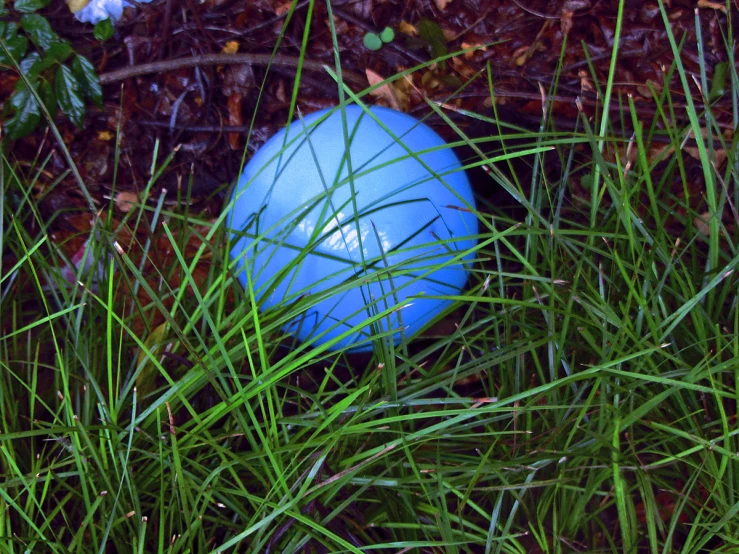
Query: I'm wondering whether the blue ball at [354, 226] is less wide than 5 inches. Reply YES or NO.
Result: NO
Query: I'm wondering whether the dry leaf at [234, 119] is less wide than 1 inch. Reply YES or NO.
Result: YES
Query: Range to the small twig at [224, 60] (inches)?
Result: approximately 38.2 inches
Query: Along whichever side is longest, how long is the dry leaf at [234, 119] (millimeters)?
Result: approximately 57 millimeters
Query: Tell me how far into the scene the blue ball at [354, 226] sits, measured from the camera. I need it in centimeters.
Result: approximately 80.5 centimeters
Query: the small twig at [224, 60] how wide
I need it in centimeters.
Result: approximately 1.0 centimeters
